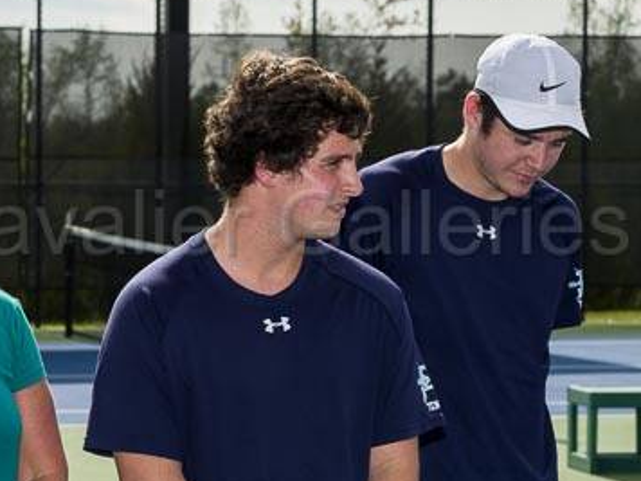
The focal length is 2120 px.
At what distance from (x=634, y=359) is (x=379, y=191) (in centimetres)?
1569

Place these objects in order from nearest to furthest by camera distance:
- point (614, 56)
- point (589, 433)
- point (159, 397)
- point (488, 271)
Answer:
point (159, 397) < point (488, 271) < point (589, 433) < point (614, 56)

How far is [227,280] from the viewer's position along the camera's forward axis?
364cm

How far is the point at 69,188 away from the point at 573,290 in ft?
59.0

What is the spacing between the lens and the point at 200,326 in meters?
3.58

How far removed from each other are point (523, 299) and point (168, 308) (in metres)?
1.39

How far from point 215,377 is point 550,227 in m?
1.49

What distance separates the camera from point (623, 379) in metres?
18.0

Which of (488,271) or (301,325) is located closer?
(301,325)

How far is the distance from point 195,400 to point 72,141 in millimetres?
19418

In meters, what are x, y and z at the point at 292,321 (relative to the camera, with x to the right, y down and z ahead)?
(-0.05, 0.14, 3.63)

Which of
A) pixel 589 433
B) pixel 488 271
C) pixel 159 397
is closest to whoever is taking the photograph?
pixel 159 397

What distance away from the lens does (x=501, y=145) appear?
475 cm

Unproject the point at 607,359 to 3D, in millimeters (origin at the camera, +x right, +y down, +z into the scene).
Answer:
(2712, 1123, 20067)

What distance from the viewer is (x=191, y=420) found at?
3604mm

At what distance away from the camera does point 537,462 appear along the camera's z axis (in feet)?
15.9

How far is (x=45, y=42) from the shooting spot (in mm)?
22744

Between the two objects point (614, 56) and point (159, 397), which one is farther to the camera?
point (614, 56)

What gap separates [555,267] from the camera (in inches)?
192

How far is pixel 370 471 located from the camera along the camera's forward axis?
12.4 ft

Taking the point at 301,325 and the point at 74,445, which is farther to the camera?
the point at 74,445

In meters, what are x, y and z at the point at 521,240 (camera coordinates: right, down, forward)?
(0.46, 0.00, 4.82)

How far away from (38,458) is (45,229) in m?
18.7
